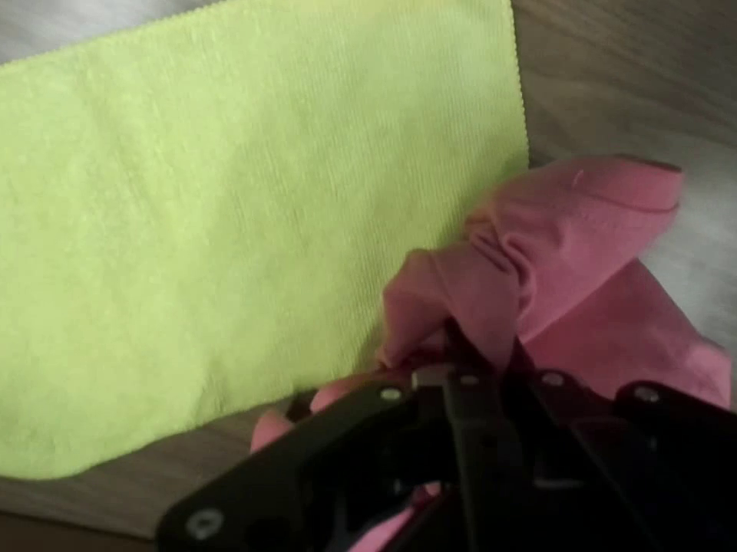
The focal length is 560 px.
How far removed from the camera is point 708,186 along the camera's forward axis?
250 millimetres

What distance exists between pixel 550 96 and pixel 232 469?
0.199m

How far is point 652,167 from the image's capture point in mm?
181

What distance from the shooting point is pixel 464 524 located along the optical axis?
0.082 meters

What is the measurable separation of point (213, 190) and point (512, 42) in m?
0.133

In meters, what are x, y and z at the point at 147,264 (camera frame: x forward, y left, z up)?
(0.228, 0.089, 0.005)

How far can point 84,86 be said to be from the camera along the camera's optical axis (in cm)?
21.1

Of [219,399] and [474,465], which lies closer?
[474,465]

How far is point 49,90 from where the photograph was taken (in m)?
0.210

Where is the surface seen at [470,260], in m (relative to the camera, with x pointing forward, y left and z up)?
(0.172, -0.031, 0.005)

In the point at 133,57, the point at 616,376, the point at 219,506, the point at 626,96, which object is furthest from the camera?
the point at 626,96

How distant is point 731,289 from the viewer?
0.266 meters

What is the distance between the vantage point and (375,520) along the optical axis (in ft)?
0.375

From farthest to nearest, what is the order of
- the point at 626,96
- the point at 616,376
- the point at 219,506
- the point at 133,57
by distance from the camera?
the point at 626,96 → the point at 133,57 → the point at 616,376 → the point at 219,506

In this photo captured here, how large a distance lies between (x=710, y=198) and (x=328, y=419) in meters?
0.224

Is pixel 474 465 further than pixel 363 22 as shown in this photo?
No

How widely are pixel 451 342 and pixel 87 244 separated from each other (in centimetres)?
15.4

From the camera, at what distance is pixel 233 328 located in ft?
0.786

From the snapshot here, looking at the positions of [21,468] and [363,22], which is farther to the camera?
[21,468]

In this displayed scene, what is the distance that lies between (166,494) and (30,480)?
5.8 centimetres

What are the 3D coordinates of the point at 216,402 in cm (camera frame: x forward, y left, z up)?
(24.8, 6.6, -5.6)

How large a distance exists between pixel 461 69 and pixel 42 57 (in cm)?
15.7

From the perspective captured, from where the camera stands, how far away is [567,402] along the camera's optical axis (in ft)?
0.387
